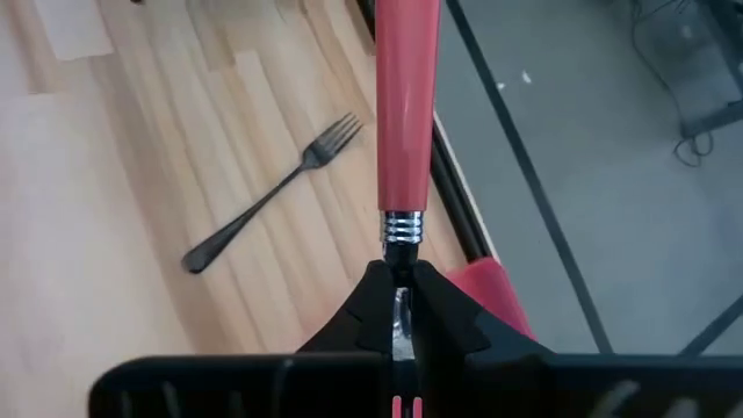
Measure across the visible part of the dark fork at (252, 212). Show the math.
Actual span ≈ 21.5 cm
Opposite edges: (188, 270), (357, 119)
Apparent span = √((357 - 188)² + (270 - 119)²) = 227 px
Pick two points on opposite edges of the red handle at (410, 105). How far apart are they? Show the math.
Actual span ≈ 1.4 cm
Opposite edges: (377, 105), (432, 105)
Apparent span = 432 - 377 = 55 px
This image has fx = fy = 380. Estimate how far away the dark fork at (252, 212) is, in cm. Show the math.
Distance from the camera = focal length · actual span / apparent span = 380 · 21.5 / 227 = 36.0 cm
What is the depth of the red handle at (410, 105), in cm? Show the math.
Distance from the camera = focal length · actual span / apparent span = 380 · 1.4 / 55 = 9.7 cm
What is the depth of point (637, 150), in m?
1.883
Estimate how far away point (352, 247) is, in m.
0.364
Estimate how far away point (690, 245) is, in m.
1.876
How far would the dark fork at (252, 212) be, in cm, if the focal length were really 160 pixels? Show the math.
Distance from the camera = focal length · actual span / apparent span = 160 · 21.5 / 227 = 15.2 cm
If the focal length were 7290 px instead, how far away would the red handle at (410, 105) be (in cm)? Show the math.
Distance from the camera = focal length · actual span / apparent span = 7290 · 1.4 / 55 = 185.6 cm
